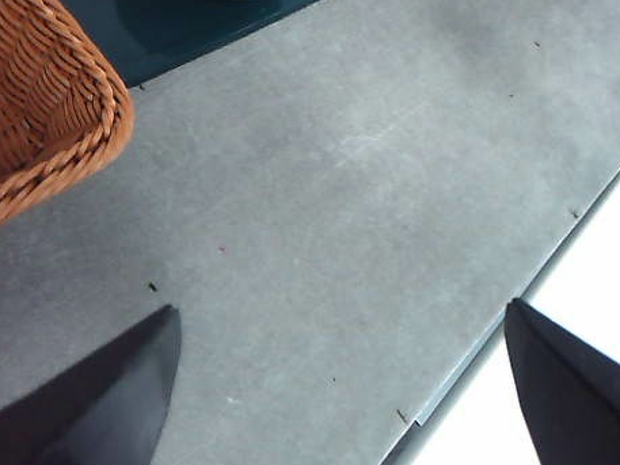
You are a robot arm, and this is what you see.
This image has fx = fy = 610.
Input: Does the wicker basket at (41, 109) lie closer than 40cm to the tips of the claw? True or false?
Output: True.
